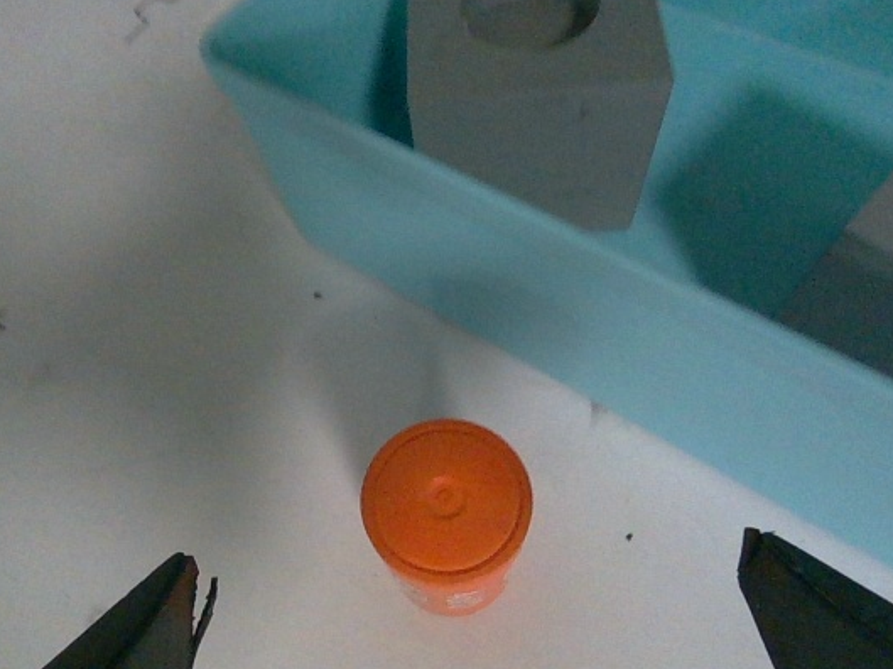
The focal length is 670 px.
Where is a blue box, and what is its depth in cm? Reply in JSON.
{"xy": [797, 105], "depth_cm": 31.4}
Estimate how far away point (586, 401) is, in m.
0.27
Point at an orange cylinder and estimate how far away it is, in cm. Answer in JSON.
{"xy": [444, 494], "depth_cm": 17.9}
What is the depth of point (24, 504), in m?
0.28
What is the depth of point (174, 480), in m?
0.27
